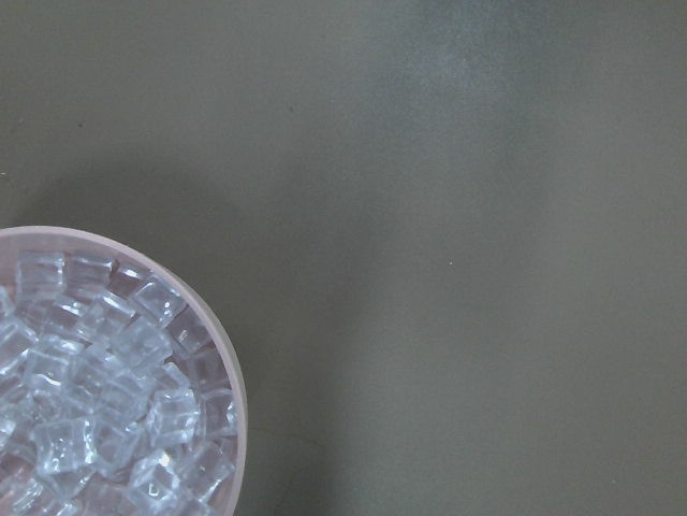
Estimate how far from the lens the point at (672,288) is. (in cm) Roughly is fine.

32cm

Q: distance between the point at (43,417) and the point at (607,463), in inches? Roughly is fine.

13in

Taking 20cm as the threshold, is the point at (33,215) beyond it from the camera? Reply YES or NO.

YES

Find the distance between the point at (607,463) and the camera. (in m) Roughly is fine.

0.32m

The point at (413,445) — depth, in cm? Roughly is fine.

33cm

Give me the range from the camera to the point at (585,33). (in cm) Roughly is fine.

33cm

